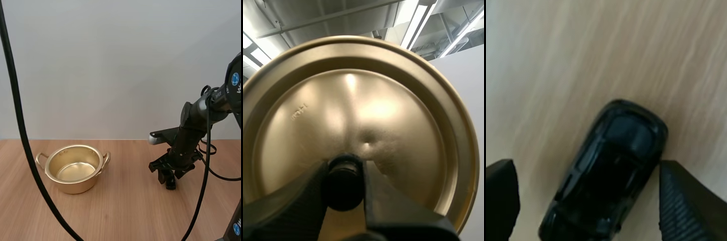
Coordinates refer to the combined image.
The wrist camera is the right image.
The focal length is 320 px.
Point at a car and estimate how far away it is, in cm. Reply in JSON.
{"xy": [607, 188], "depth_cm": 11.8}
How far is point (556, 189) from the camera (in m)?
0.138
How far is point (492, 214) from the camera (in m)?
0.102
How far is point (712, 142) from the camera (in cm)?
13.2
